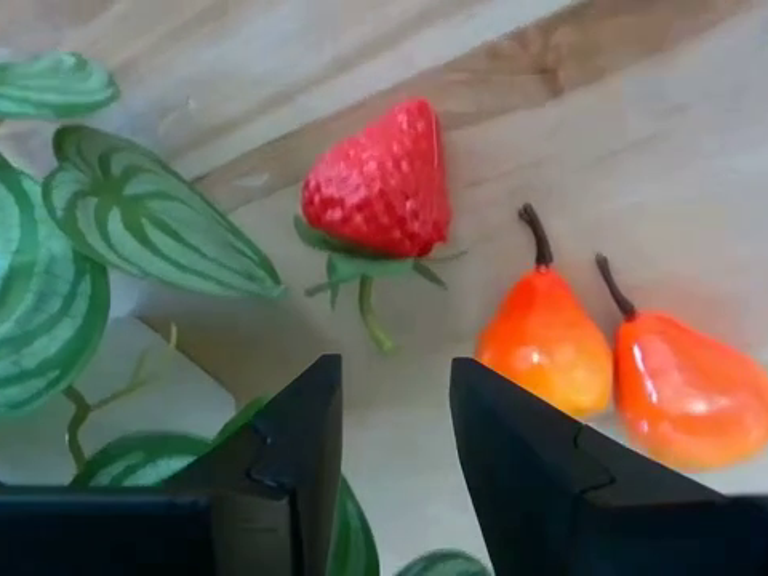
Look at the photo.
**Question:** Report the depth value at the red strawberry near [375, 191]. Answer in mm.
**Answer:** Its depth is about 104 millimetres.

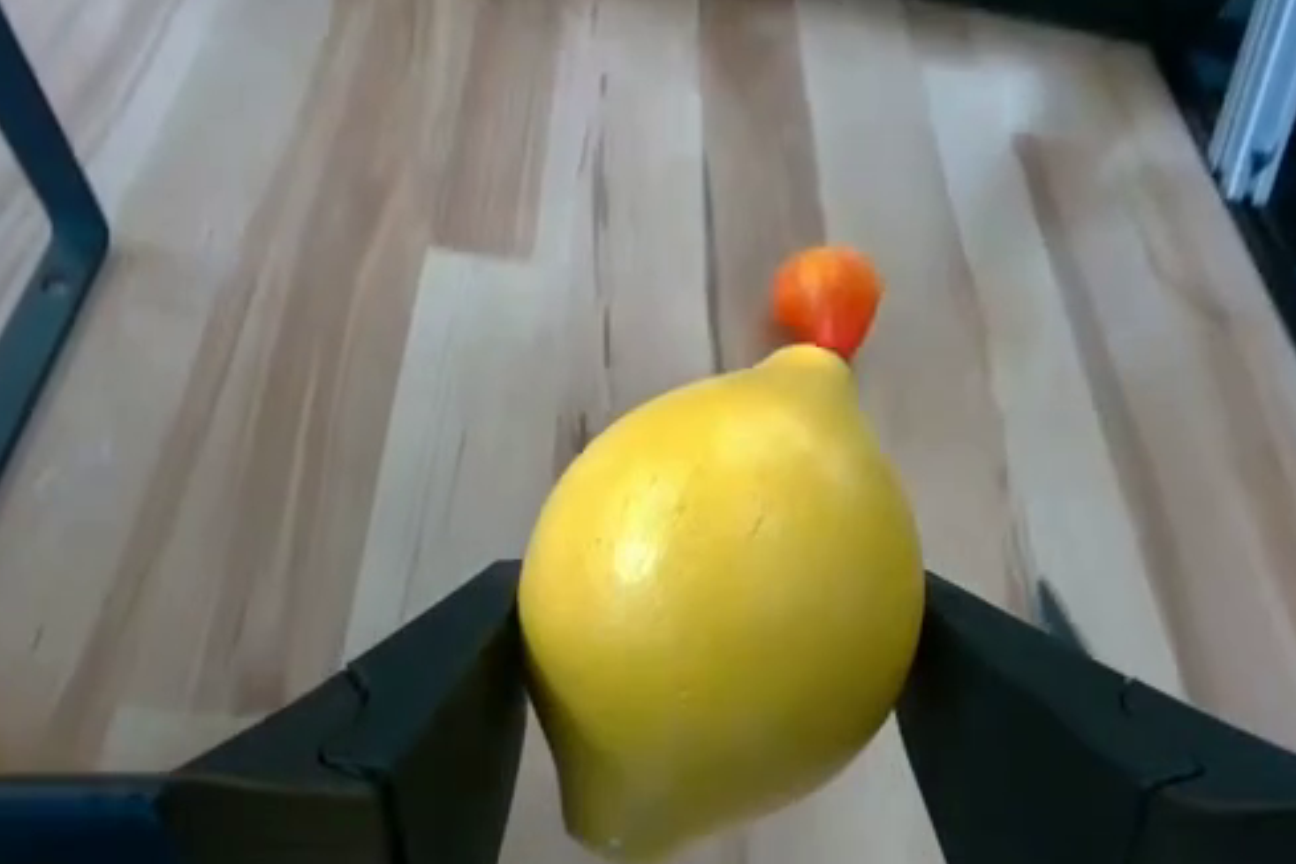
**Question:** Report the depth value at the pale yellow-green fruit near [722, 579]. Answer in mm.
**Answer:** Its depth is about 82 millimetres.

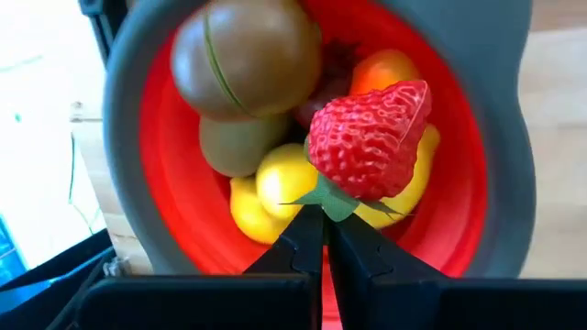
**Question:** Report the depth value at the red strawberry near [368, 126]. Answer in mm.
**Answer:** Its depth is about 82 millimetres.

